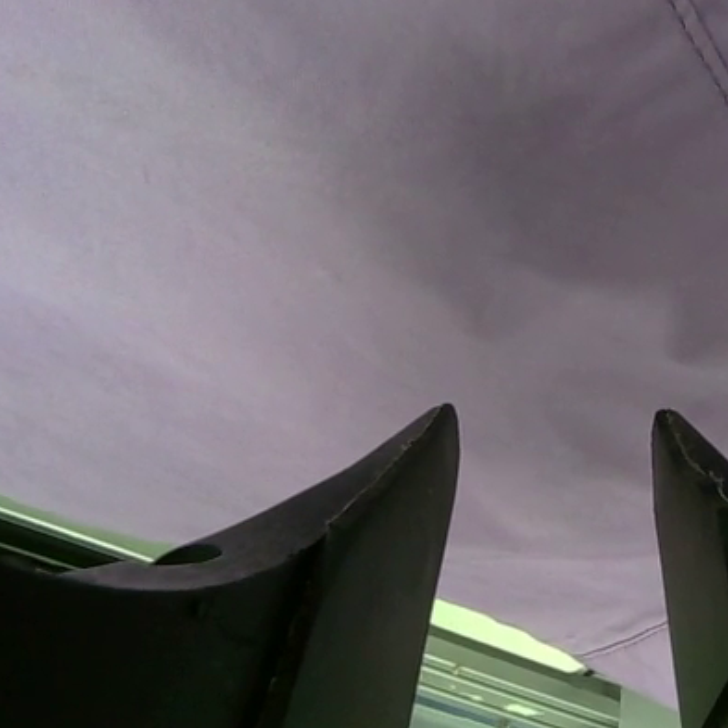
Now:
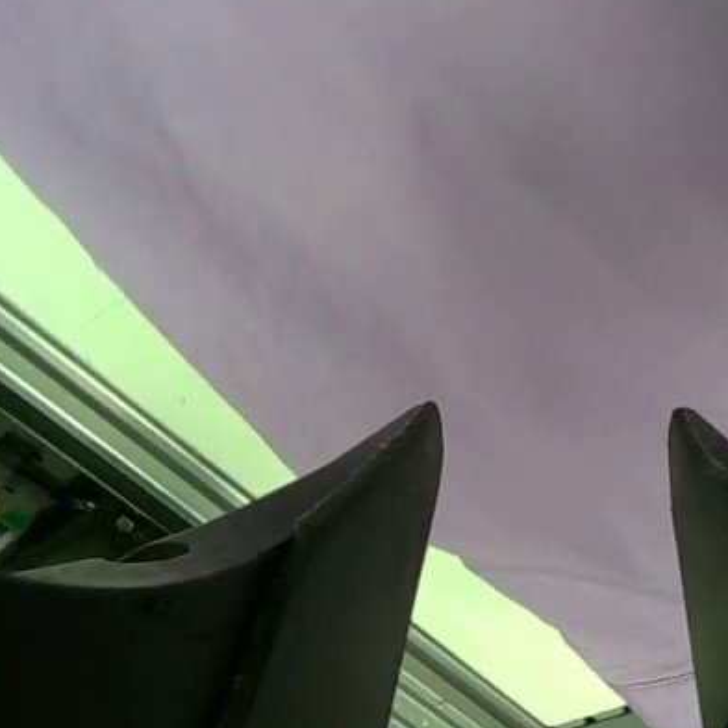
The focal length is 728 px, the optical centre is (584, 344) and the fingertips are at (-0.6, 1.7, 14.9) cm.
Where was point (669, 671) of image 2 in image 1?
[619, 634]
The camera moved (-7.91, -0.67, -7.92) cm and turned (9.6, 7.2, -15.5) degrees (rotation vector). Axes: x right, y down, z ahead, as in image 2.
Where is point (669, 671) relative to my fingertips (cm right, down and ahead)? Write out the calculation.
Match in image 1: (619, 634)
Lens distortion: small
Without the rotation = (619, 634) rotated by (-9.6, -7.2, 15.5) degrees = (423, 775)
Shift in x = 423 − 669 = -246 px
Pixels from centre = 423 − 584 = -161 px
Depth = (focal length × move right − pixels from centre × move ahead) / shift = (728 × (-7.91) − (-161) × (-7.92)) / (-246) = (-5758.48 − 1275.12) / (-246) = -7033.6 / (-246) = 28.6 cm
Right of the camera = (x − centre x) × depth / focal length = (669 − 584) × 28.6 / 728 = 3.3 cm
Down from the camera = (y − centre y) × depth / focal length = (671 − 344) × 28.6 / 728 = 12.8 cm
Offset = (right, down, depth) − fingertips = (3.3, 12.8, 28.6) − (-0.6, 1.7, 14.9) = (3.9, 11.1, 13.7) cm
Between the fingers? no
